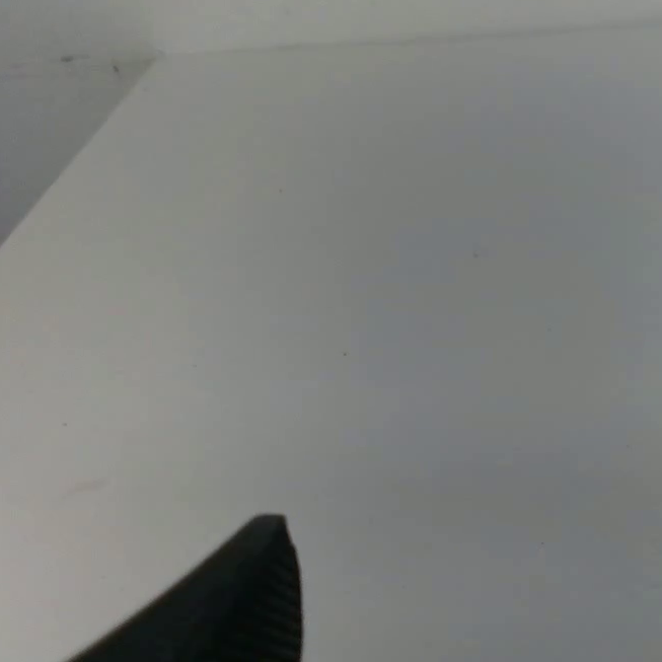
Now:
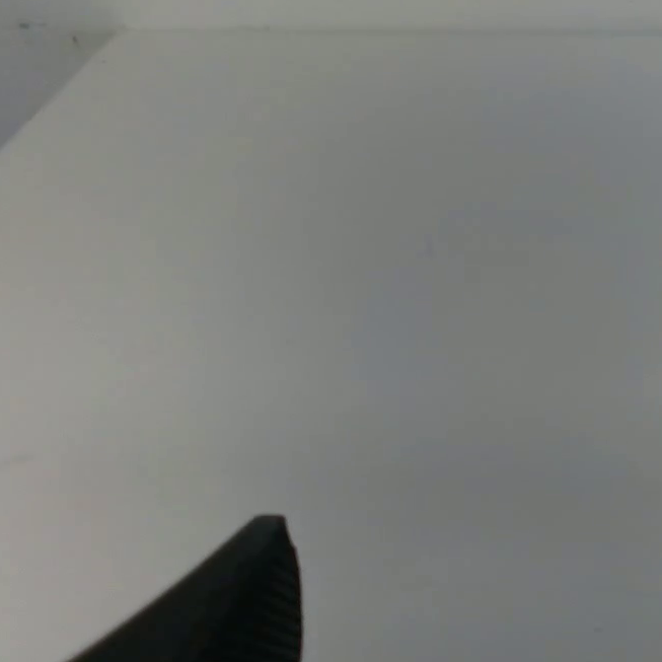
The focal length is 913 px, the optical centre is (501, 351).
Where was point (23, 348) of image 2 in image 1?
[85, 373]
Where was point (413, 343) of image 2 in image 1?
[462, 347]
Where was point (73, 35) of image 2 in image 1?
[115, 66]
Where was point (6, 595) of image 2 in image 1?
[82, 614]
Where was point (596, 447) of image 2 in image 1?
[653, 441]
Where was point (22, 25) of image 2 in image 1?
[66, 59]
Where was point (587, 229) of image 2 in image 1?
[630, 223]
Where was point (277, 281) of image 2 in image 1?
[325, 293]
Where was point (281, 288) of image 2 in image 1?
[330, 300]
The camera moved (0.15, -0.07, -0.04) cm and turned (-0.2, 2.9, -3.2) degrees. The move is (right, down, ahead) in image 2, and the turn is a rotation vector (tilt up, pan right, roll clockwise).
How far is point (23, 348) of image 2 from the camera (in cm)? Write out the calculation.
Match in image 1: (85, 373)
Lens distortion: small
Without the rotation = (85, 373) rotated by (0.2, -2.9, 3.2) degrees = (27, 345)
Parallax in x = 27 - 23 = 4 px, too small to triangulate
Estimated depth: about 35.0 cm
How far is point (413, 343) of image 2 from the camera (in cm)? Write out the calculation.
Match in image 1: (462, 347)
Lens distortion: small
Without the rotation = (462, 347) rotated by (0.2, -2.9, 3.2) degrees = (416, 340)
Parallax in x = 416 - 413 = 3 px, too small to triangulate
Estimated depth: about 34.9 cm
